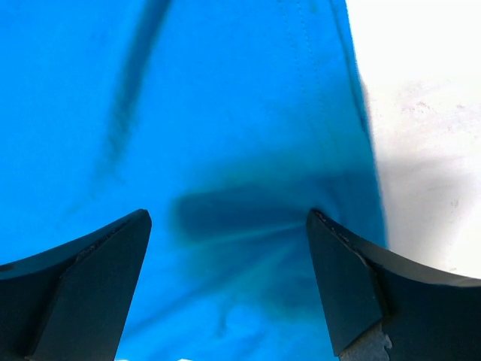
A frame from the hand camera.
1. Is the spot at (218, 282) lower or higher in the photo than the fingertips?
lower
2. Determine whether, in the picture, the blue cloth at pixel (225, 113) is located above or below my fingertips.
above
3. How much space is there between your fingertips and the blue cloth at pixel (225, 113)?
52 millimetres
